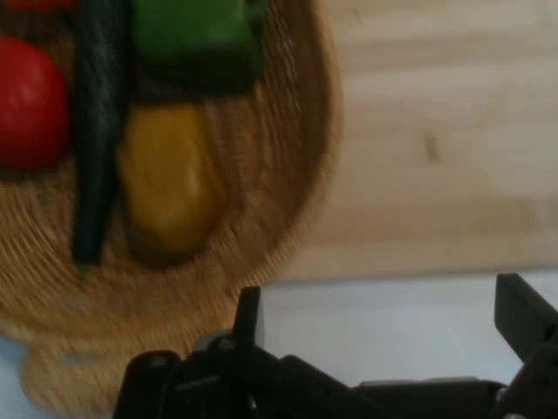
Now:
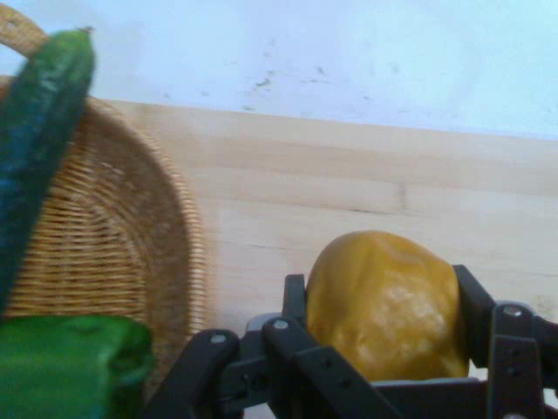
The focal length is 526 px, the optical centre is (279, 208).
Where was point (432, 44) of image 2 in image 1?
out of view
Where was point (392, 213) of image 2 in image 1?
out of view
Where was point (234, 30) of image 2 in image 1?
out of view
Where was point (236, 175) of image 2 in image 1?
out of view
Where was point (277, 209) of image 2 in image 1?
out of view
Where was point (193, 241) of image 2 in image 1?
out of view
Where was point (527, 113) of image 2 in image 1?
out of view
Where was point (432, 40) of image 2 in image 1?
out of view
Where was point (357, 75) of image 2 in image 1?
out of view
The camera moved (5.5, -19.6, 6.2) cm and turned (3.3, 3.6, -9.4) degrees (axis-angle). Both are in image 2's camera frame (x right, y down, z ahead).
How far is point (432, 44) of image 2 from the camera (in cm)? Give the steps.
Same point in image 1: out of view, so can't triangulate
Estimated depth ~ 41.3 cm
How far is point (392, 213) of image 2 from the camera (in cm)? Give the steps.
Same point in image 1: out of view, so can't triangulate
Estimated depth ~ 36.2 cm
